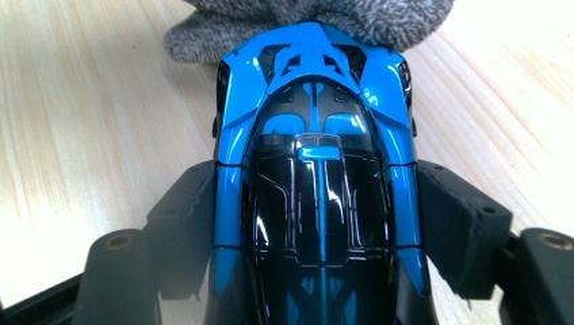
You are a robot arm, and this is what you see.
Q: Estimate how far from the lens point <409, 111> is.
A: 8.8cm
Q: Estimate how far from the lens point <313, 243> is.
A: 7.8cm
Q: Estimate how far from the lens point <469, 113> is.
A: 18.4cm
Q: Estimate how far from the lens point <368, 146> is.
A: 8.3cm
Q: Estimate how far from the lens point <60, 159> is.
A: 17.6cm
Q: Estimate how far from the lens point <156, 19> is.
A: 21.9cm
